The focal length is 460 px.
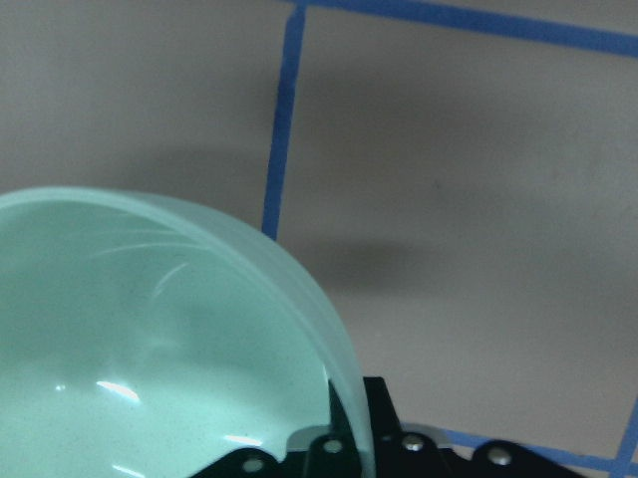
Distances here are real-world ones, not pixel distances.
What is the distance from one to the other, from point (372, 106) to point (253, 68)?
66 mm

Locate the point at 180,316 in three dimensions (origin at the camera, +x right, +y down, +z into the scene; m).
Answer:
(-0.052, 0.028, 0.170)

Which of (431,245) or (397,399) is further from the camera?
(397,399)

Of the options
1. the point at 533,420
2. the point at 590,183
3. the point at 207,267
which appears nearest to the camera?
the point at 207,267

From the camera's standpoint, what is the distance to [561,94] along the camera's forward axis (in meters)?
0.235

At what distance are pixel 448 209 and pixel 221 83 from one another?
0.140m

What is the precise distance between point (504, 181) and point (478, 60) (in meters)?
0.064

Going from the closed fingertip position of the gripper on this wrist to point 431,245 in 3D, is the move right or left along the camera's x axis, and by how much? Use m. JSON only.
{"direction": "right", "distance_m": 0.049}

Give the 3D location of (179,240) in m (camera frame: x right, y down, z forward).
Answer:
(-0.050, 0.000, 0.164)

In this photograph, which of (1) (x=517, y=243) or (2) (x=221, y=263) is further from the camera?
(1) (x=517, y=243)

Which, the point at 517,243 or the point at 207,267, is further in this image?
the point at 517,243

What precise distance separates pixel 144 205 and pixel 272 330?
2.36 inches

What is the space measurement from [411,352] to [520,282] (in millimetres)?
74

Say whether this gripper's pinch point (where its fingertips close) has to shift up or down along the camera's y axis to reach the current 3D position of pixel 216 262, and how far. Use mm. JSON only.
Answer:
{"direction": "up", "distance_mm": 50}

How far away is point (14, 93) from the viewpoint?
0.849ft

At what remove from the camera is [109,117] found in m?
0.258

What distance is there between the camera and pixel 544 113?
238 millimetres

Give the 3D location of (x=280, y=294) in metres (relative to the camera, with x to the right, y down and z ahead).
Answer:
(-0.012, 0.016, 0.137)

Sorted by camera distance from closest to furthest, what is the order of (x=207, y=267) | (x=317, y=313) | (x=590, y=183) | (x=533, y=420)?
(x=317, y=313), (x=207, y=267), (x=590, y=183), (x=533, y=420)

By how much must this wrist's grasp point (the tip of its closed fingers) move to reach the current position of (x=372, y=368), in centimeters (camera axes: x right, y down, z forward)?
(1.8, 2.0, 11.9)

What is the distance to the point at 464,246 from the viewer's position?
0.845 feet

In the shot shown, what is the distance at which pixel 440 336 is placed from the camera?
27.1 centimetres

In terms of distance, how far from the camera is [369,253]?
0.263 meters

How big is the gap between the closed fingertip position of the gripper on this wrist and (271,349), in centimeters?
3.6

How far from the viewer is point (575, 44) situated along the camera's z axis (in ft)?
0.753

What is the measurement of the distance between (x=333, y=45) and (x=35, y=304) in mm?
180

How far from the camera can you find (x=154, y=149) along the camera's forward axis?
26.0 centimetres
